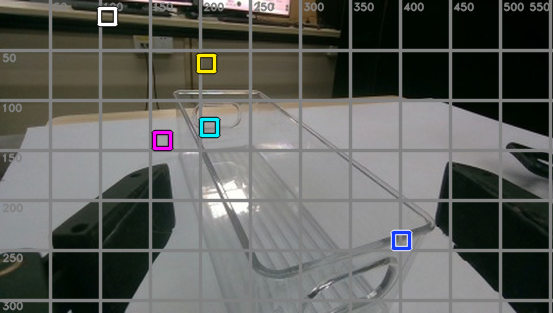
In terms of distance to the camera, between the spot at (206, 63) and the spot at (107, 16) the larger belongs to the spot at (206, 63).
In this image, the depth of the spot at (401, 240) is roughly 13.5 cm.
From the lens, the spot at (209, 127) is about 33.8 cm away.
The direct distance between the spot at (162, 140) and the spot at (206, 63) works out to 125.3 cm.
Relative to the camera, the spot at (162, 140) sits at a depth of 36.5 cm.
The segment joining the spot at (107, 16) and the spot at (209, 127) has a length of 114.1 cm.
